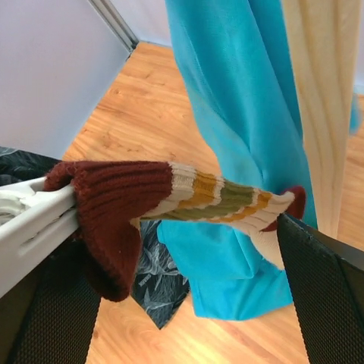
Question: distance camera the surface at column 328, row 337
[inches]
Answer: 4 in

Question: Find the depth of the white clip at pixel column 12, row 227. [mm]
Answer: 62 mm

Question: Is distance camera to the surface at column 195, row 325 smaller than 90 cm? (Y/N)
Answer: Y

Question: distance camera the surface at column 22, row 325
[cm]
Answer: 7 cm

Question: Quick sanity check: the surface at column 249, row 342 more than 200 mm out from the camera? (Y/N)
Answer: Y

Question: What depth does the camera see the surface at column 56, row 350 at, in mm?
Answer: 89 mm

